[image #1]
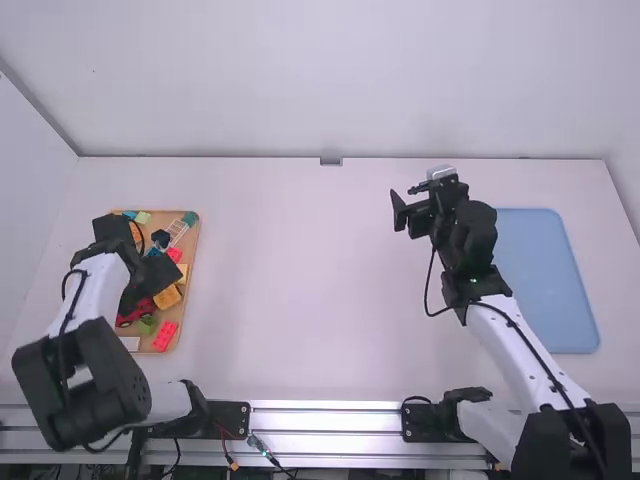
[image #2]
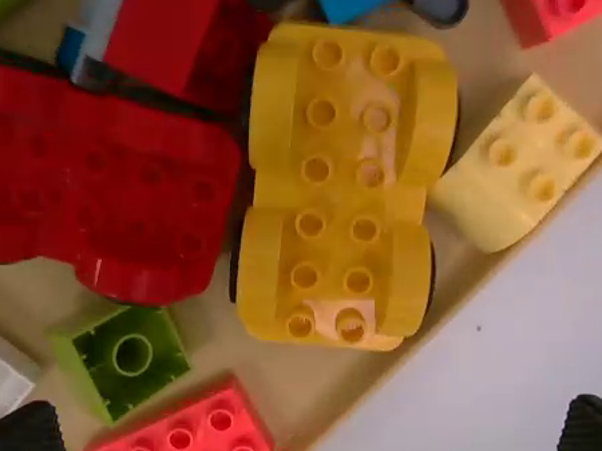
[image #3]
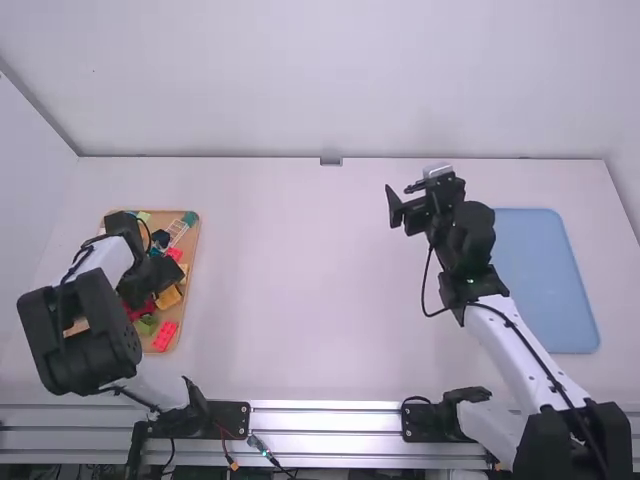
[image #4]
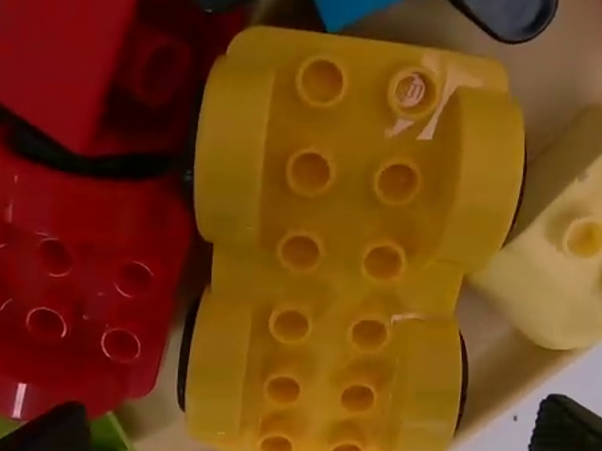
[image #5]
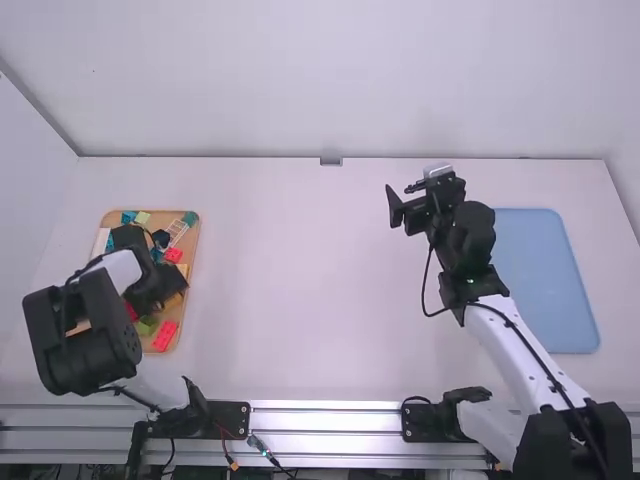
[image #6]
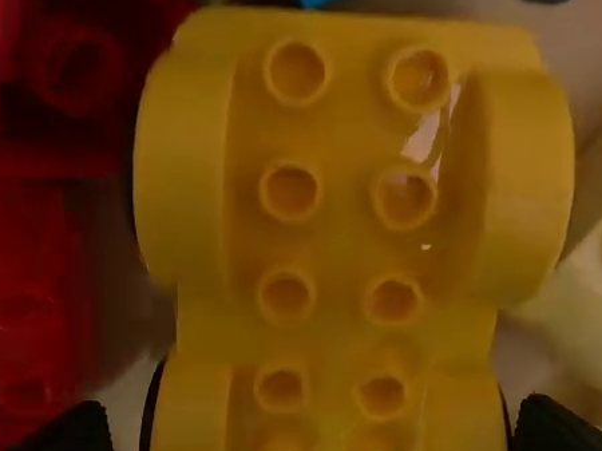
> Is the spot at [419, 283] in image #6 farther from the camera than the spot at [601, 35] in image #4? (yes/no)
no
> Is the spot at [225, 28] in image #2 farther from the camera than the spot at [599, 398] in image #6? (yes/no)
yes
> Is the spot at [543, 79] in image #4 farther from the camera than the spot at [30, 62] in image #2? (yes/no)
no
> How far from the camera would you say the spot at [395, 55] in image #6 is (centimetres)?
6.7
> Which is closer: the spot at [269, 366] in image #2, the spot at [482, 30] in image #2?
spot at [482, 30] in image #2
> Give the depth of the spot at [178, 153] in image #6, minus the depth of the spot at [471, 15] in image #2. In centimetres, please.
-9.9
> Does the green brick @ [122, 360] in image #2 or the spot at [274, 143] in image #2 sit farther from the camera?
green brick @ [122, 360] in image #2
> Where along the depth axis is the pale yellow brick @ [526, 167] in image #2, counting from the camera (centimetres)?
15.3
